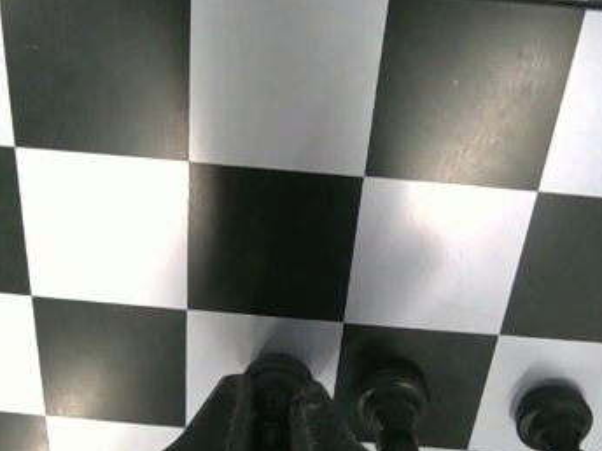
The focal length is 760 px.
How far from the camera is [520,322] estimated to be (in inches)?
5.95

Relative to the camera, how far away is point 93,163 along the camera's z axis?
13.8 cm

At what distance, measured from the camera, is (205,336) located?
0.154 metres

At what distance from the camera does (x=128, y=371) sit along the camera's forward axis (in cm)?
15.8

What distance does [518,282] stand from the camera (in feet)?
0.483

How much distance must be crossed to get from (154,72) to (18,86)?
0.024 m

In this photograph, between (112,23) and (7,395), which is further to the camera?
(7,395)

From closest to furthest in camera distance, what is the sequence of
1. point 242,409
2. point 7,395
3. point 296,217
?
1. point 242,409
2. point 296,217
3. point 7,395

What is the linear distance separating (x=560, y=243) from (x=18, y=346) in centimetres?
11.1

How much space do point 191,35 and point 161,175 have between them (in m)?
0.026

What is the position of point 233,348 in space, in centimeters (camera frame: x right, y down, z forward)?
(-1.4, 2.6, 15.5)

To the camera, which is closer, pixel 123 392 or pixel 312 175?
pixel 312 175

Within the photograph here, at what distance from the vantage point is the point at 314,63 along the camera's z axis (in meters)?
0.130

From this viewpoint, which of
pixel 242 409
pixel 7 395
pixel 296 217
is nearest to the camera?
pixel 242 409

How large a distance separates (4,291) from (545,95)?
0.108 m

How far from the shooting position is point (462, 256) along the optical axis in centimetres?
14.5

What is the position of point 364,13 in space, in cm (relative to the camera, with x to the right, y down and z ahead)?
(1.0, -3.4, 12.6)

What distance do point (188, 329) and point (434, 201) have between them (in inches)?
2.19

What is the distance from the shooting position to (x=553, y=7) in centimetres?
12.5

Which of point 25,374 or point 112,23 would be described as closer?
point 112,23

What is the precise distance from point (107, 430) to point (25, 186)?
2.35 inches

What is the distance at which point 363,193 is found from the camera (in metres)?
0.139

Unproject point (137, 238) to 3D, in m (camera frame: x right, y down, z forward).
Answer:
(-0.031, 0.003, 0.144)
